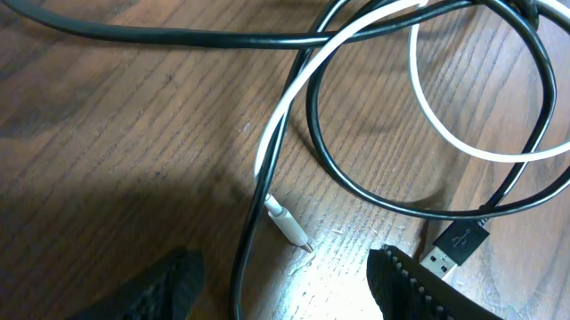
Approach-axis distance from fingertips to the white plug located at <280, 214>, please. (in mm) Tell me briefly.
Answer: Roughly 25mm ahead of the tips.
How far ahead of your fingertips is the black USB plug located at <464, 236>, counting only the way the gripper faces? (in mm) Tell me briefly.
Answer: 32mm forward.
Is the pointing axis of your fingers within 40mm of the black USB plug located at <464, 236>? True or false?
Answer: False.
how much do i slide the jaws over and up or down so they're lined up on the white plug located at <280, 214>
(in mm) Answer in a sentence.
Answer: Move 2mm left and 1mm up.
